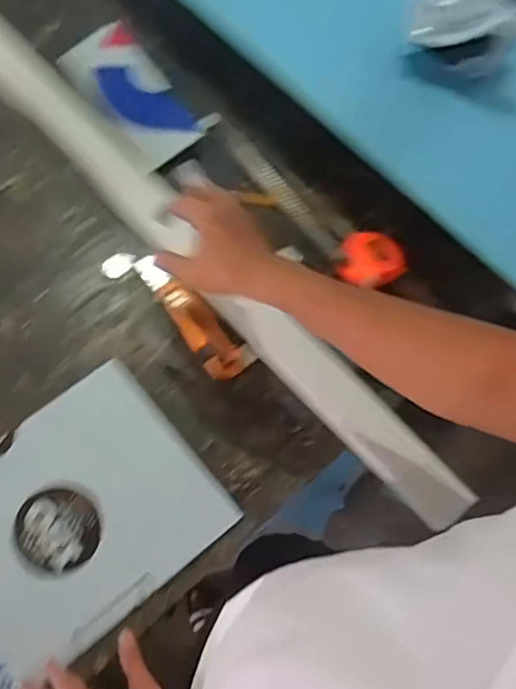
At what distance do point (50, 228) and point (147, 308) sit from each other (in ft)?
0.573

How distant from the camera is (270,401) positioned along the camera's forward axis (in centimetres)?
67.0

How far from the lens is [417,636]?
0.902 ft

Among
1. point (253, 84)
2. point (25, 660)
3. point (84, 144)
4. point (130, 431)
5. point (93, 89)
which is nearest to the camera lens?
point (25, 660)

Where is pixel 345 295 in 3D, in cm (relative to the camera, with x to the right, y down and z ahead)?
(7.3, -3.9, 52.9)

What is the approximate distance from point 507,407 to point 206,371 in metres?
0.329

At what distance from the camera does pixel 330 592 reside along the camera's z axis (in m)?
0.372

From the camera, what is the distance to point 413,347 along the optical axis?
0.494 meters

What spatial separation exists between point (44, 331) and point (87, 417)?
5.49 inches

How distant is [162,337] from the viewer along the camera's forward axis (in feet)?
2.245

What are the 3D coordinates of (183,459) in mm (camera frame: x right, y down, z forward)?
(-90, 137, 618)

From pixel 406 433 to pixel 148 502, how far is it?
0.300 m

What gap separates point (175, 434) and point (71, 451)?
0.403ft

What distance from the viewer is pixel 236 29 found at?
1.224m

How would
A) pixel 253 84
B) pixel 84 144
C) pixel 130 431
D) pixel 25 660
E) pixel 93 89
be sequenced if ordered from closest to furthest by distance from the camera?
pixel 25 660, pixel 130 431, pixel 84 144, pixel 93 89, pixel 253 84

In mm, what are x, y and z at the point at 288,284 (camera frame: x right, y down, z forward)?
(22, -50, 533)

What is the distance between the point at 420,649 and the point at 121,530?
0.388 meters

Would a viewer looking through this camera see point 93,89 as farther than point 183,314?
Yes

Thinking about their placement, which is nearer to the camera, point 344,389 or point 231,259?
point 231,259

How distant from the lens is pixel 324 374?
67.5 cm

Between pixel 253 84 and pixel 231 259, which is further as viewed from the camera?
pixel 253 84

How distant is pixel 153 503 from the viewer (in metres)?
0.594

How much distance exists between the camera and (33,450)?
586 millimetres
